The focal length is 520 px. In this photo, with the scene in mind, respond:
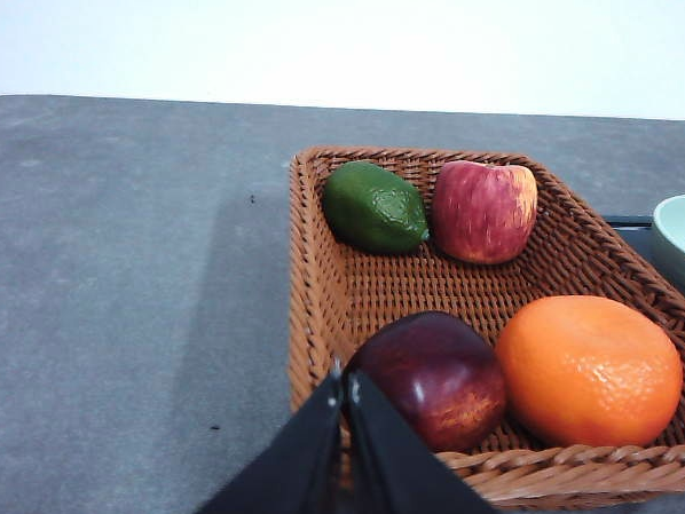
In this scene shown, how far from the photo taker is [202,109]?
26.52 inches

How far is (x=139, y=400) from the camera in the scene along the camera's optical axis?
267 mm

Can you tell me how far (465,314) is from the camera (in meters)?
0.325

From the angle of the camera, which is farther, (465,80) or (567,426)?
(465,80)

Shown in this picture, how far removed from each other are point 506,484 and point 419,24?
2.060ft

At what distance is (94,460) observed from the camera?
0.777 ft

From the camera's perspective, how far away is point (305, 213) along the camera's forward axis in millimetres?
311

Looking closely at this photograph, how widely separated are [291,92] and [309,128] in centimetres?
9.4

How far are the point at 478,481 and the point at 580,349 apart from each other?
8.1 centimetres

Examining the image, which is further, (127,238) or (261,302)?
(127,238)

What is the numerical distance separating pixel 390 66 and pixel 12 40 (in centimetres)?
46.5

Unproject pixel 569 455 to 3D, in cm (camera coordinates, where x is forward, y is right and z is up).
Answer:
(17.3, 7.6, -6.6)

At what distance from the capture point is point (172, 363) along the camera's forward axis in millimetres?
291

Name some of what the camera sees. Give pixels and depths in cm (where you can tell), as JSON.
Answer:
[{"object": "green bowl", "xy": [680, 235]}, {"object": "red-yellow apple", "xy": [483, 212], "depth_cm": 33.4}, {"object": "basket", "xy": [313, 287], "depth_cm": 24.5}, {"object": "dark red fruit", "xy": [431, 379], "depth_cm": 19.8}, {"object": "orange", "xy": [589, 370], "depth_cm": 20.8}, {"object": "green lime-like fruit", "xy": [374, 208], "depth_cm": 34.9}]

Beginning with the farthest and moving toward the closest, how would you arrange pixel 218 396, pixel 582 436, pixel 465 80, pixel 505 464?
1. pixel 465 80
2. pixel 218 396
3. pixel 582 436
4. pixel 505 464

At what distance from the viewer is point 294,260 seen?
0.880ft

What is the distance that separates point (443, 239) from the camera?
0.359 meters

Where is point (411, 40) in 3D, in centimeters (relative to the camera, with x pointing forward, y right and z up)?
(67.9, 9.0, 28.1)
